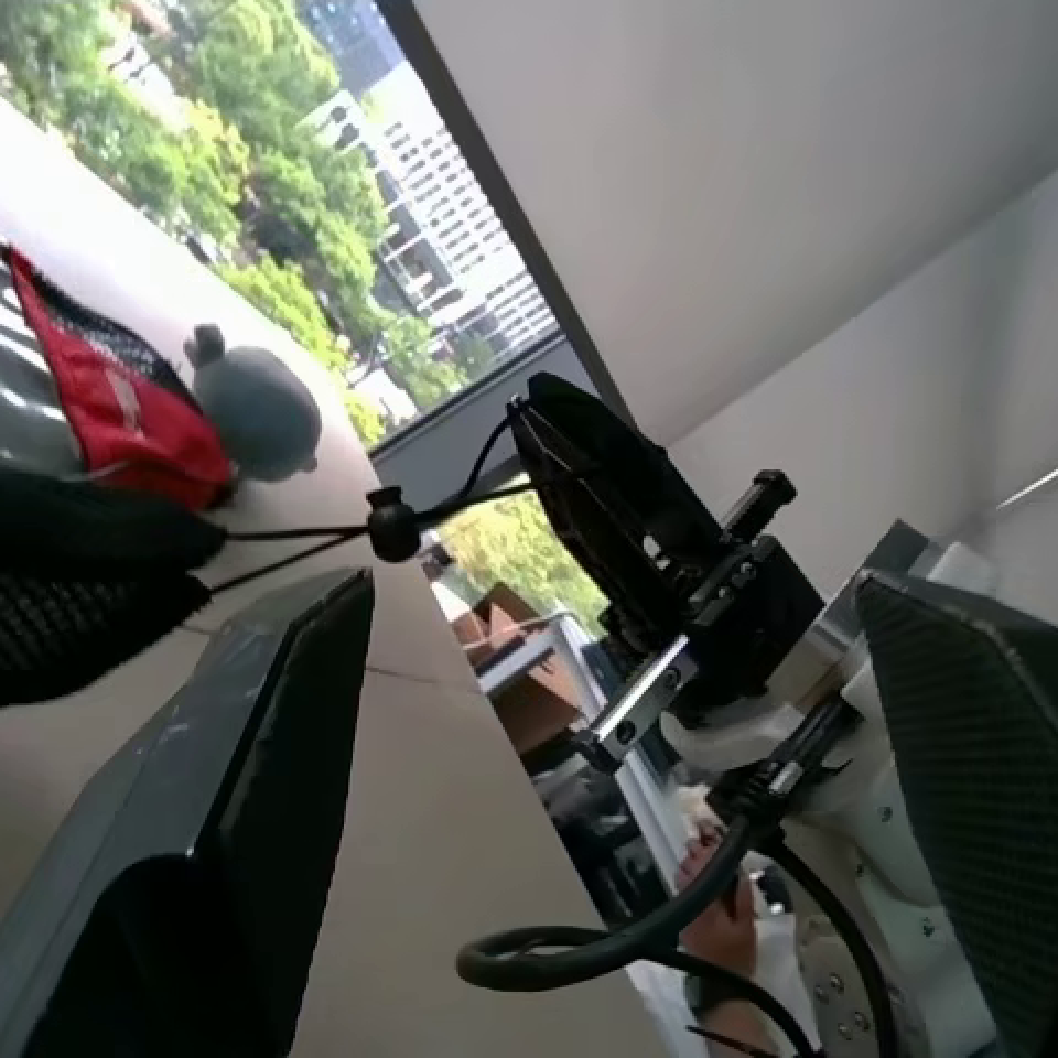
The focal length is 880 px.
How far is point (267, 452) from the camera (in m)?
0.49
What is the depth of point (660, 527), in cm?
25.6
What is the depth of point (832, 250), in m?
0.89
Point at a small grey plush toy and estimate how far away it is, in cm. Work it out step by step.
Location: (265, 417)
Endpoints: (215, 327), (295, 471)
Span in the image = sqrt((295 - 215)**2 + (471 - 327)**2) = 165 px
True span ~ 9.2 cm
Depth = focal length * true span / span in the image = 880 * 9.2 / 165 = 49.1 cm
